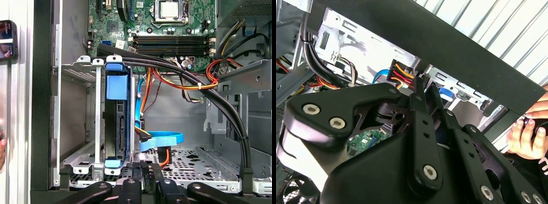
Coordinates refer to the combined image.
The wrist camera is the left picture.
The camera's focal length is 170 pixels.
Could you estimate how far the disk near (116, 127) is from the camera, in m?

0.188 meters

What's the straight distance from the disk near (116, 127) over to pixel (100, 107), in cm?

2.8 centimeters

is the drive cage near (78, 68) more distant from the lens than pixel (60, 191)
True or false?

true

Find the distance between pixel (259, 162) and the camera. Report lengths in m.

0.195 meters

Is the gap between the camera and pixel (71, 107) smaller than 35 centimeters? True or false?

true

